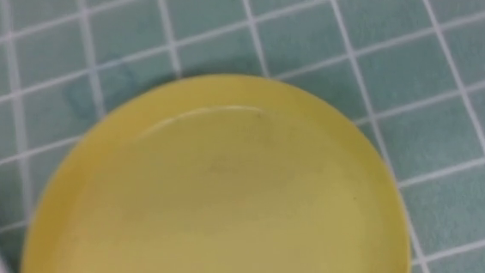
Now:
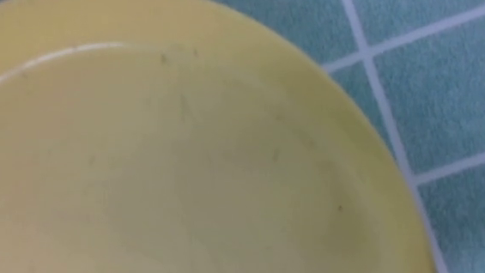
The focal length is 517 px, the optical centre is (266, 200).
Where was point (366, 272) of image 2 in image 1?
[368, 230]
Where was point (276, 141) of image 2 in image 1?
[315, 151]
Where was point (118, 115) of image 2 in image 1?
[219, 133]
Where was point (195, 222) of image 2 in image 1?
[263, 198]
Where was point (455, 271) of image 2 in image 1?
[423, 231]
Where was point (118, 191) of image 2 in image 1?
[217, 178]
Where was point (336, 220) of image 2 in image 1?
[351, 198]
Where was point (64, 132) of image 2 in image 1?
[185, 142]
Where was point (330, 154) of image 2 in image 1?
[348, 159]
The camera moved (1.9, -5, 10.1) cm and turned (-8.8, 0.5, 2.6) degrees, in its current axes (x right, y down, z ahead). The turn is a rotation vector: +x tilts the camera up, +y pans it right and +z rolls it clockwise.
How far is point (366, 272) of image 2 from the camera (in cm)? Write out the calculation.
In image 1: (368, 230)
Lens distortion: small
Corrected for the turn = (368, 230) rotated by (8.8, -0.5, -2.6) degrees = (363, 146)
Disparity in y = 146 − 272 = -126 px
Pixels from centre = 146 − 200 = -54 px
Depth = (focal length × move down − pixels from centre × move ahead) / disparity = (517 × (-5) − (-54) × 10.1) / (-126) = (-2585 − (-545.4)) / (-126) = -2039.6 / (-126) = 16.2 cm
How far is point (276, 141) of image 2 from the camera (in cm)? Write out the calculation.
In image 1: (315, 151)
Lens distortion: small
Corrected for the turn = (315, 151) rotated by (8.8, -0.5, -2.6) degrees = (308, 67)
Disparity in y = 67 − 141 = -74 px
Pixels from centre = 67 − 200 = -133 px
Depth = (focal length × move down − pixels from centre × move ahead) / disparity = (517 × (-5) − (-133) × 10.1) / (-74) = (-2585 − (-1343.3)) / (-74) = -1241.7 / (-74) = 16.8 cm
